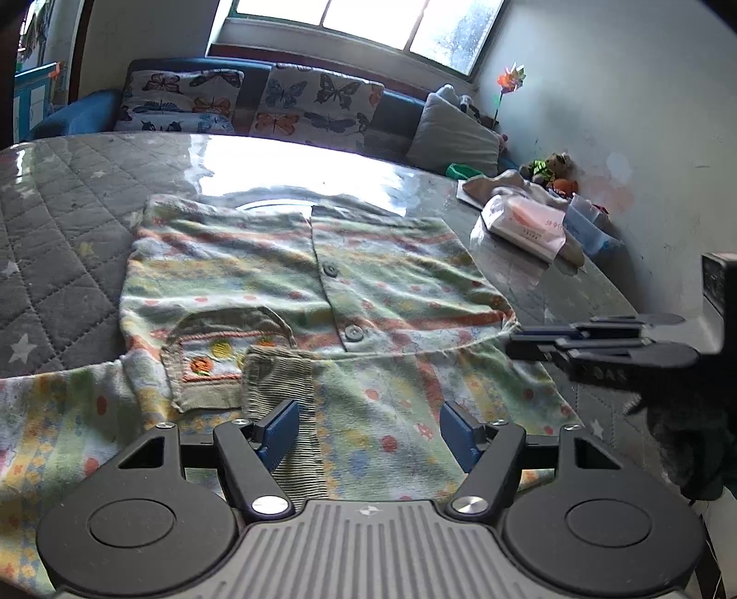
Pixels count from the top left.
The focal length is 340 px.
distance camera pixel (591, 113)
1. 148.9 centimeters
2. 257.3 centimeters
1
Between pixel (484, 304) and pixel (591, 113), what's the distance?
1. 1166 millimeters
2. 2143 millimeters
2
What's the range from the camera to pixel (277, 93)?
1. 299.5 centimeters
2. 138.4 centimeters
2
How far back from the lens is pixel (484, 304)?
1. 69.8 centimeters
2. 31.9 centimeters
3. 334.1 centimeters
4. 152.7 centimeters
2
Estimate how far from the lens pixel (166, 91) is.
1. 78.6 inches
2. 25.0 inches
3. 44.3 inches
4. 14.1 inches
3
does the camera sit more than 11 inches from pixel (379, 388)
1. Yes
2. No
2
